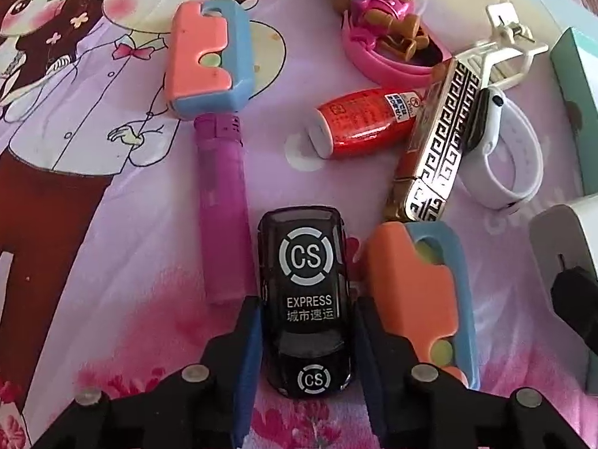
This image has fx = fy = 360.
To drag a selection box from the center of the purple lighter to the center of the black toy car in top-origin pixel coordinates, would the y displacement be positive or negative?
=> positive
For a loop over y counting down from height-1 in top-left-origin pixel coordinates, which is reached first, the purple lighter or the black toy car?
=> the black toy car
